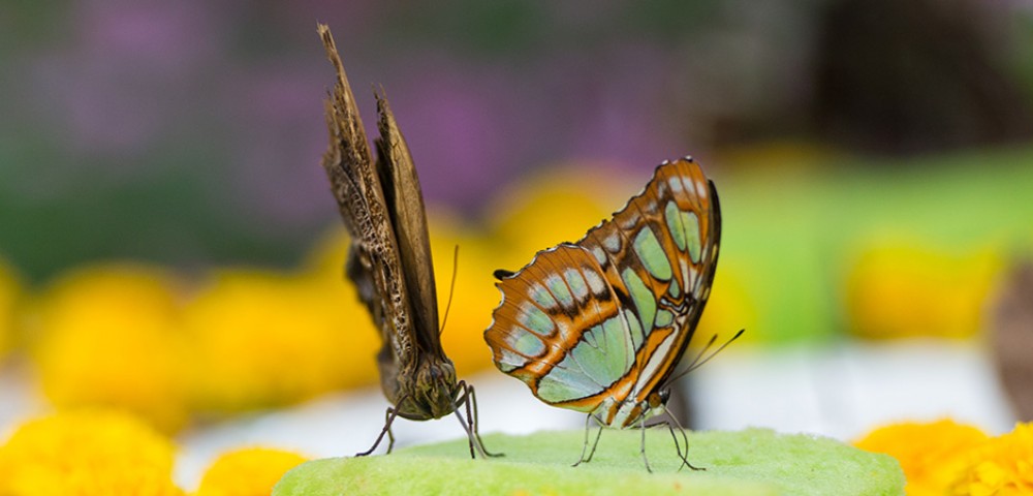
**Question:** How far off is the brown butterfly seen at (393,260) from whoever took this picture, in cm? Reply in plain English.
**Answer:** The z-distance from the camera to the brown butterfly seen at (393,260) is 25.6 cm.

**Question:** How far into the scene is the green and orange butterfly seen at (615,304), counting from the camera, in cm? Reply in plain English.
**Answer:** The distance from the camera to the green and orange butterfly seen at (615,304) is 26.0 cm.

